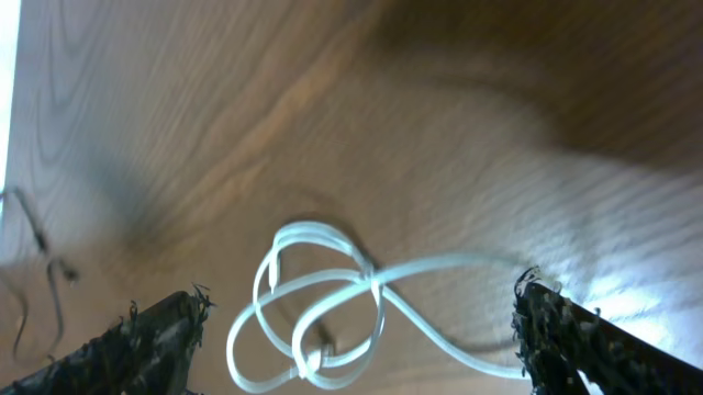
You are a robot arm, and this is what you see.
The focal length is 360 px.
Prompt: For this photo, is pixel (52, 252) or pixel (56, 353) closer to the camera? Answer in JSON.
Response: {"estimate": "pixel (52, 252)"}

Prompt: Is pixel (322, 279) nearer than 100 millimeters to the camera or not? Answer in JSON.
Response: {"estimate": false}

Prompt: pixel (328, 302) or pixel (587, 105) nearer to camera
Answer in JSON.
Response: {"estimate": "pixel (587, 105)"}

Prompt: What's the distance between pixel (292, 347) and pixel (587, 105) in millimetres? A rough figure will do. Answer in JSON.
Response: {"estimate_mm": 225}

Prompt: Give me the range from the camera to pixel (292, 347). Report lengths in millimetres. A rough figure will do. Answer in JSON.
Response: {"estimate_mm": 252}

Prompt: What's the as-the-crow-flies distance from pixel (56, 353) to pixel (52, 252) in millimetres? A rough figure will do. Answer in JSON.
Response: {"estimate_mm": 297}

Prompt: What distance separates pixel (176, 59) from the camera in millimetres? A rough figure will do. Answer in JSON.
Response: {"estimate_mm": 258}

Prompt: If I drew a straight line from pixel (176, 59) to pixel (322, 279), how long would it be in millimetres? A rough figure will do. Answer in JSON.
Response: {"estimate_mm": 190}

